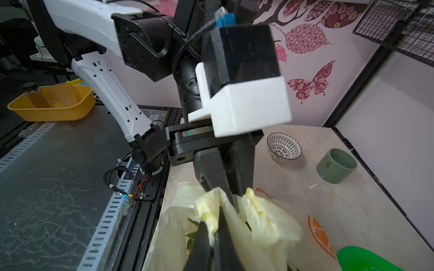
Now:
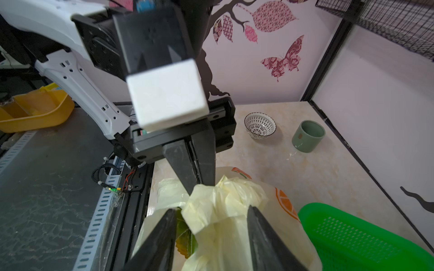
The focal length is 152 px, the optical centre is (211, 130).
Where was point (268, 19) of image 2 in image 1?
[300, 40]
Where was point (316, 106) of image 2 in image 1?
[340, 134]
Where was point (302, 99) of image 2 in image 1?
[324, 125]
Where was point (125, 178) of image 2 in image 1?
[138, 185]
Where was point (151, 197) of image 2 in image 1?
[162, 210]
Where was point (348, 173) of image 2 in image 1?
[383, 214]
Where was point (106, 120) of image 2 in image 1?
[128, 121]
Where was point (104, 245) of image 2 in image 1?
[108, 258]
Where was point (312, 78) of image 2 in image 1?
[338, 105]
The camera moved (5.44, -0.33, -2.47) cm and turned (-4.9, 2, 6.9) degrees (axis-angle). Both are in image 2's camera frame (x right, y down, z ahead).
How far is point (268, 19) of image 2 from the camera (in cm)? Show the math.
In image 1: (300, 40)
Lens distortion: small, but non-square pixels can throw off triangulation
Depth ≈ 54.2 cm
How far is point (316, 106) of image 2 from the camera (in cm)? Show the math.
In image 1: (340, 134)
Lens distortion: small
With the camera's turn undone = (340, 134) rotated by (4.9, -2, -6.9) degrees = (331, 106)
Parallax in x = 331 - 316 = 15 px
Pixels from centre = 331 - 211 = 120 px
Depth = (focal length × move right - pixels from centre × move ahead) / parallax = (152 × 5.44 - 120 × (-2.47)) / 15 = (826.88 - (-296.4)) / 15 = 1123.28 / 15 = 74.9 cm
